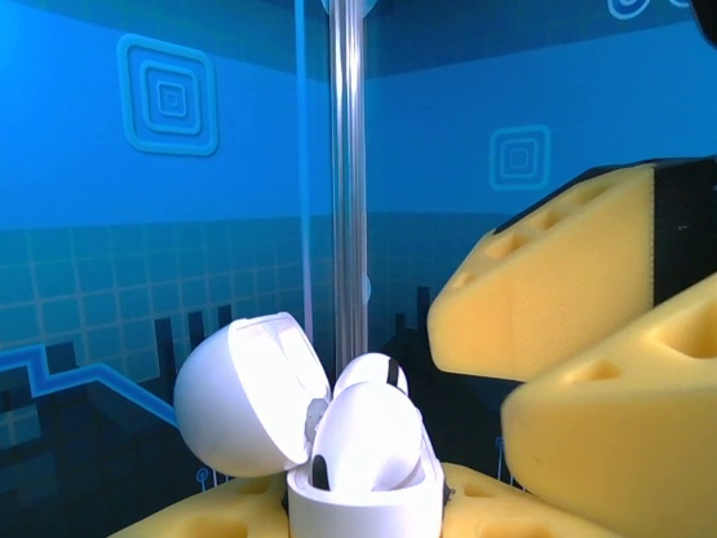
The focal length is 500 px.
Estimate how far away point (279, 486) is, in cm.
7.7
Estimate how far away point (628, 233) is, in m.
0.11
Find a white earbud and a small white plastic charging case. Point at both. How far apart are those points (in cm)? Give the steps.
White earbud: at (370, 432), depth ~ 6.7 cm
Small white plastic charging case: at (247, 388), depth ~ 5.9 cm
Difference in the image plane ~ 1.6 cm
Depth difference = 6.7 - 5.9 = 0.8 cm
Total distance = sqrt(difference in the image plane**2 + depth difference**2) = sqrt(1.6**2 + 0.8**2) = 1.8 cm
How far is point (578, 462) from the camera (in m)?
0.07
